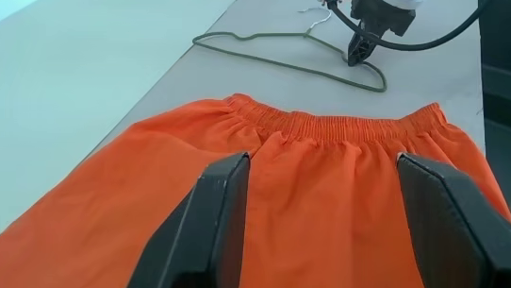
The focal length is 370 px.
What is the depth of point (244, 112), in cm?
43.0
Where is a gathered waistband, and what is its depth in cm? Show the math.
Location: (299, 126)
Opposite edges: (239, 115), (441, 124)
Apparent span = sqrt((441 - 239)^2 + (124 - 115)^2) = 202 px
Real span: about 21.7 cm
Depth = focal length * real span / apparent span = 370 * 21.7 / 202 = 39.7 cm
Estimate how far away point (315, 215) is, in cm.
31.4
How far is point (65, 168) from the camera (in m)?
0.401
